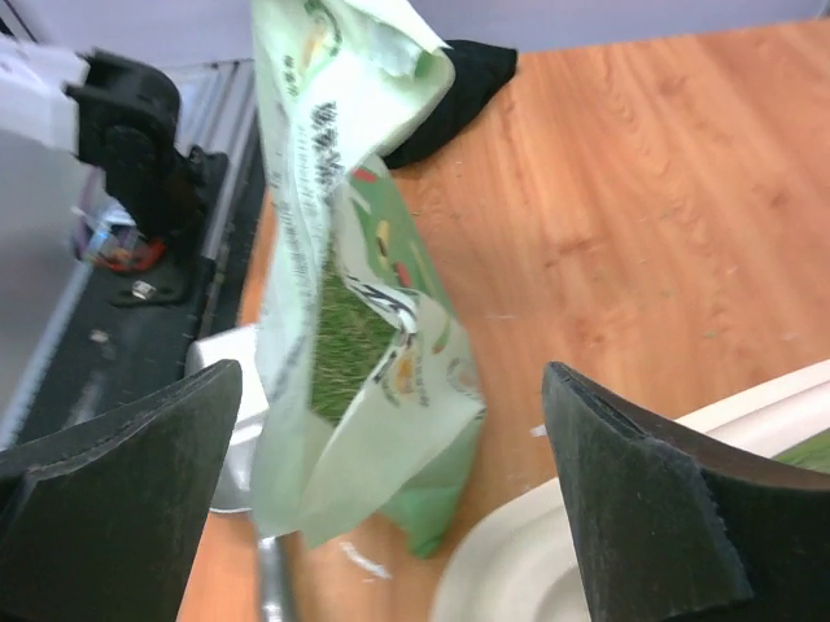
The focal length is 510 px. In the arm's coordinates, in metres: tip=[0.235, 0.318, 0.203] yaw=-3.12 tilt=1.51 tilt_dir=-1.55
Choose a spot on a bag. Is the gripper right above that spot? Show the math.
Bag: at (353, 71)
Spot straight below the gripper: (405, 455)
Error right in the picture ~ -0.013 m
Error up in the picture ~ 0.105 m
Picture right, in the arm's axes = (cos(yaw), sin(yaw)) = (cos(-3.12), sin(-3.12)) = (-1.000, -0.022)
Picture up, in the arm's axes = (-sin(yaw), cos(yaw)) = (0.022, -1.000)
Move = error right * picture right + error up * picture up = -0.013 * (-1.000, -0.022) + 0.105 * (0.022, -1.000) = (0.015, -0.105) m
New position = tip + move = (0.235, 0.318) + (0.015, -0.105) = (0.250, 0.213) m
Length of the move = sqrt(0.015**2 + (-0.105)**2) = 0.106 m
Lined up (within 0.02 m)? 0.106 >= 0.02, so no
